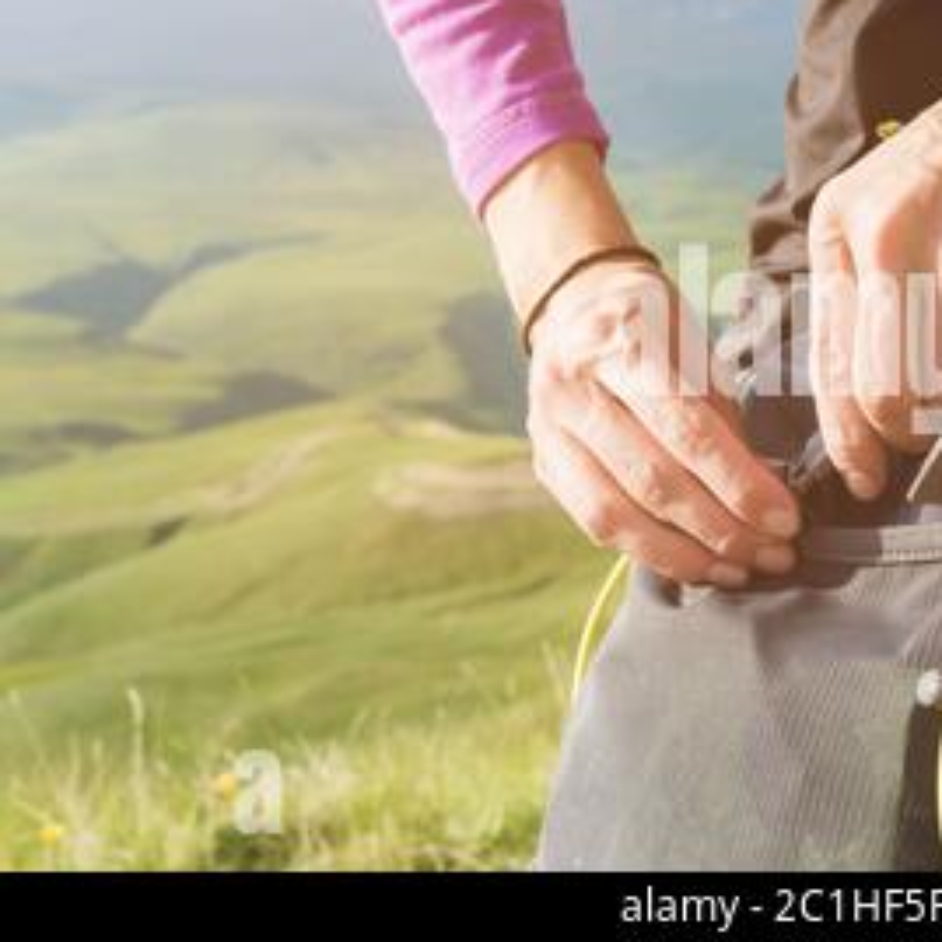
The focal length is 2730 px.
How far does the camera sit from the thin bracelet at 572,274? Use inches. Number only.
43.9
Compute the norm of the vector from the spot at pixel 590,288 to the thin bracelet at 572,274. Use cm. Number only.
1.4
